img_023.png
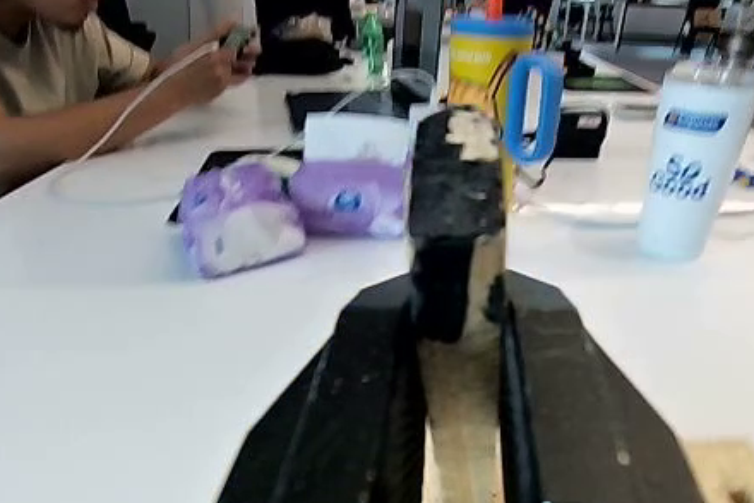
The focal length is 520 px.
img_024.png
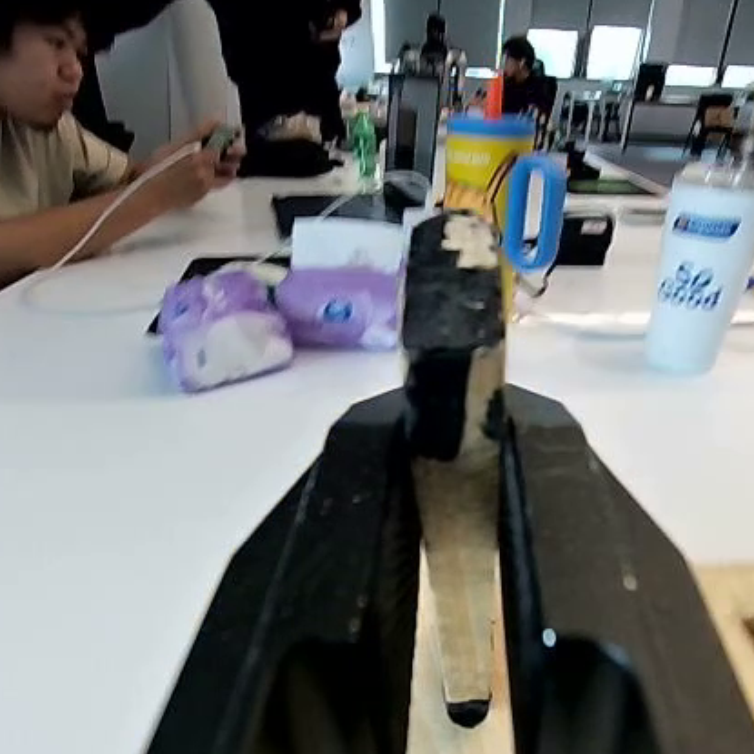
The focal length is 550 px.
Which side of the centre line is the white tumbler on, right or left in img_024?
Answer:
right
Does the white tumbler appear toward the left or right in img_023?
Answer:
right
